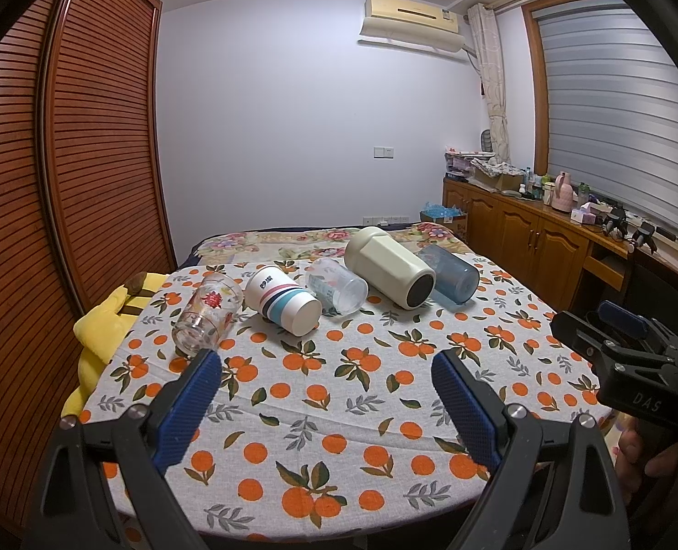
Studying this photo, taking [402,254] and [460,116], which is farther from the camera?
[460,116]

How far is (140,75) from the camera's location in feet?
2.47

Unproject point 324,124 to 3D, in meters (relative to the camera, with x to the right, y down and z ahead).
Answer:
(-0.102, -1.186, 1.997)

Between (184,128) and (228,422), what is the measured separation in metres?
2.33

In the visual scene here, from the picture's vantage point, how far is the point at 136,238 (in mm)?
908

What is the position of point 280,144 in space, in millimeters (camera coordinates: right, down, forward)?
(-455, -1031, 2008)

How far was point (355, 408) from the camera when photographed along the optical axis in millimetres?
249

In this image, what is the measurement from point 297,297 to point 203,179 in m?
2.14

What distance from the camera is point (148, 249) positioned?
101.8 cm

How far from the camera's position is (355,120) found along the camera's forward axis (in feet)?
6.61

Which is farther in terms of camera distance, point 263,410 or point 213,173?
point 213,173

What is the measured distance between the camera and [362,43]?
1.71 meters

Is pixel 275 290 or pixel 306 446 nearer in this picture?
pixel 306 446

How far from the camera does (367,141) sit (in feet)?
6.93

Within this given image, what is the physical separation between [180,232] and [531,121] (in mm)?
3048

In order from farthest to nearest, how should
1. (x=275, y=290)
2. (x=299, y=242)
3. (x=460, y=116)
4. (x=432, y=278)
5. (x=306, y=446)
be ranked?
(x=460, y=116)
(x=299, y=242)
(x=432, y=278)
(x=275, y=290)
(x=306, y=446)

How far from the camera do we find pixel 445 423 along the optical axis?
0.745ft

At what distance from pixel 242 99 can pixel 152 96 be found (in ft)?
3.42

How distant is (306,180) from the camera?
7.151 feet

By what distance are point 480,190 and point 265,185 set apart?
167.2cm

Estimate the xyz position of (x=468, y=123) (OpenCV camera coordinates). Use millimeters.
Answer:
(1215, -1394, 2135)

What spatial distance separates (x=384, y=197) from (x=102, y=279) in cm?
215.4

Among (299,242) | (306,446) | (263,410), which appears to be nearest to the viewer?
(306,446)
